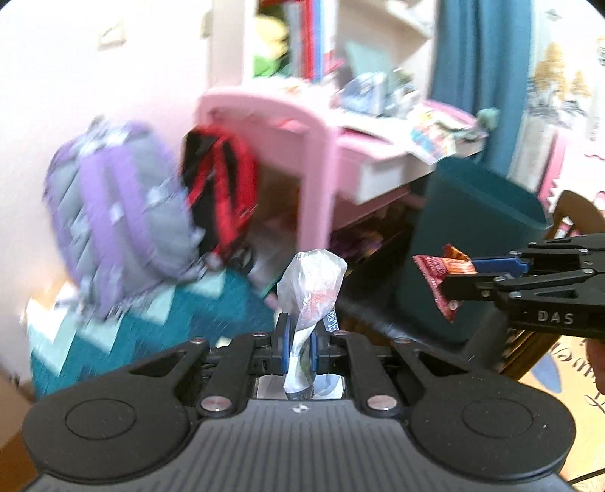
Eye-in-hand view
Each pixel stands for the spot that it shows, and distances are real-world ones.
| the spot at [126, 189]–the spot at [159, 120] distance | 23.9 cm |
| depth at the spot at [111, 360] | 44.0 cm |
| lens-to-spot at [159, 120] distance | 62.9 cm |
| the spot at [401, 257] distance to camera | 66.6 cm |
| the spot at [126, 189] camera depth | 52.1 cm |
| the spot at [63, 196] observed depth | 44.4 cm |
